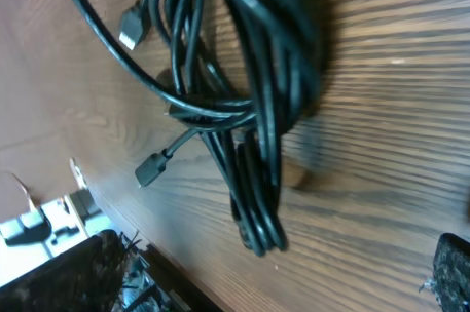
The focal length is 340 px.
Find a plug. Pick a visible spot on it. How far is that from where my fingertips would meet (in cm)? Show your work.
Where the fingertips would meet: at (283, 248), depth: about 9.5 cm
Plug: at (135, 20), depth: about 20.1 cm
Ahead = object depth - fingertip depth = 20.1 - 9.5 = 10.6 cm
Right of the fingertips: about -9.0 cm
Down from the fingertips: about -9.9 cm
Distance = sqrt(ahead^2 + right^2 + down^2) = sqrt(10.6^2 + (-9.0)^2 + (-9.9)^2) = 17.1 cm
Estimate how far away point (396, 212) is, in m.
0.124
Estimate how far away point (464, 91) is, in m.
0.090
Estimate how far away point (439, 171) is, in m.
0.105
